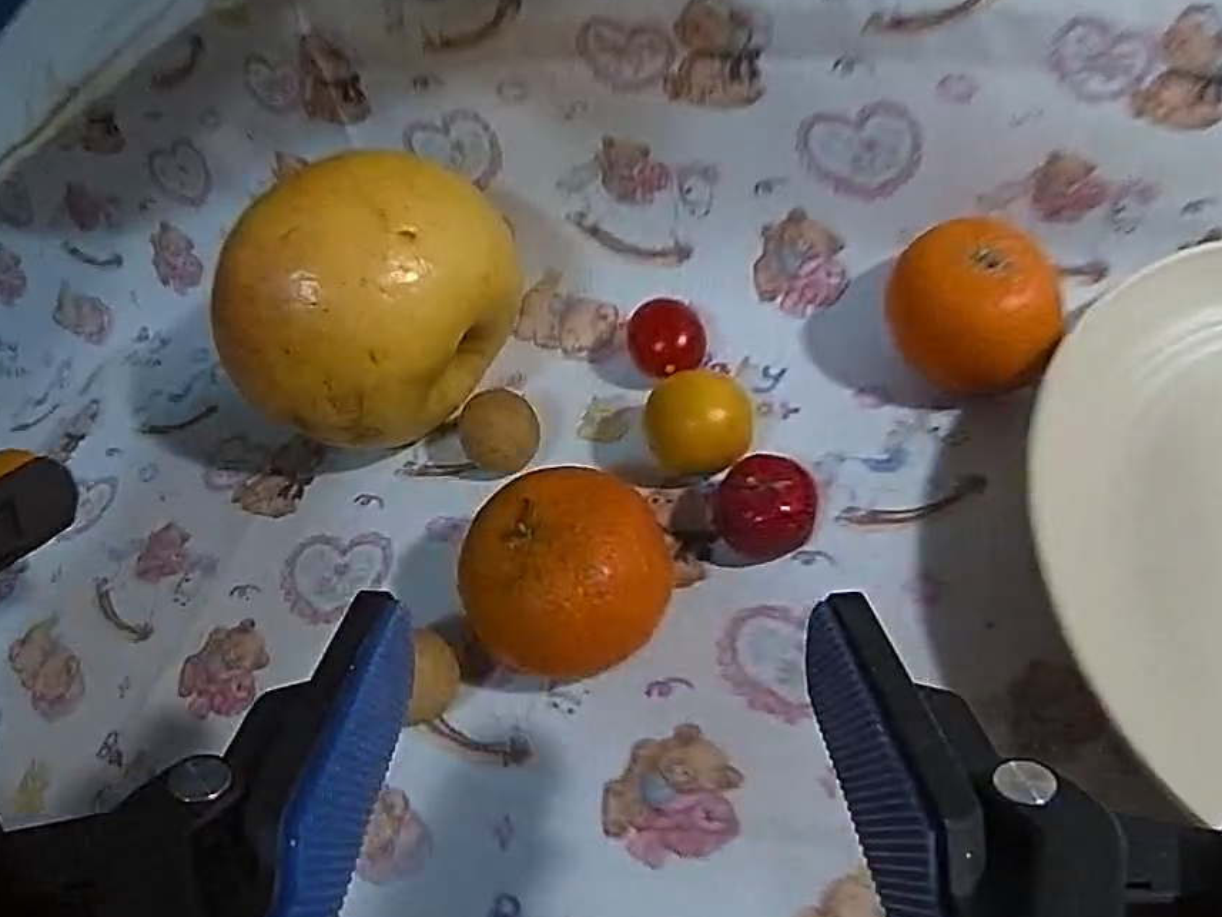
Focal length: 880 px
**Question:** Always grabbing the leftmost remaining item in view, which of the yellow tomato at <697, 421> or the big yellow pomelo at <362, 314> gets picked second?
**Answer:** the yellow tomato

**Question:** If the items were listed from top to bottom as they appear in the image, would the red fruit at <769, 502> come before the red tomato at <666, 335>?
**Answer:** no

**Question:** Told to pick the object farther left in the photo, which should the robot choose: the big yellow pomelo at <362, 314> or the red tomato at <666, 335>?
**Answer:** the big yellow pomelo

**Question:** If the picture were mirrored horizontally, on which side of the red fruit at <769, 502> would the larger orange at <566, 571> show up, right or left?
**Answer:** right

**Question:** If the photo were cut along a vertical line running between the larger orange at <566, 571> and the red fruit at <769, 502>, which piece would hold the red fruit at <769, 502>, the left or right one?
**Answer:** right

